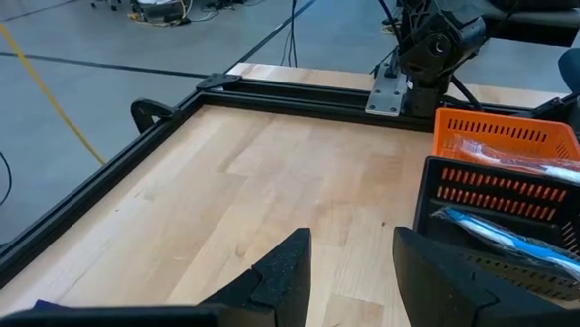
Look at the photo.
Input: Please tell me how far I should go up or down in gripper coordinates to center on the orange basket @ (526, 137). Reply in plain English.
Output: It's 27 mm down.
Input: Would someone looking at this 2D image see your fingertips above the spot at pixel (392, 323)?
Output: Yes.
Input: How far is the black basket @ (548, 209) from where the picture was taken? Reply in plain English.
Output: Somewhere near 319 mm.
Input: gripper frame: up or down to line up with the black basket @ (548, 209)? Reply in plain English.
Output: Shift down.
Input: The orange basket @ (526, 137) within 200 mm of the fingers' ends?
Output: no
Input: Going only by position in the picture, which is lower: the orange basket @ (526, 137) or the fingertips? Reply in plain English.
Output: In the picture, the fingertips appear lower than the orange basket @ (526, 137).
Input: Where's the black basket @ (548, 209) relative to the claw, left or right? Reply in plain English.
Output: The black basket @ (548, 209)? right.
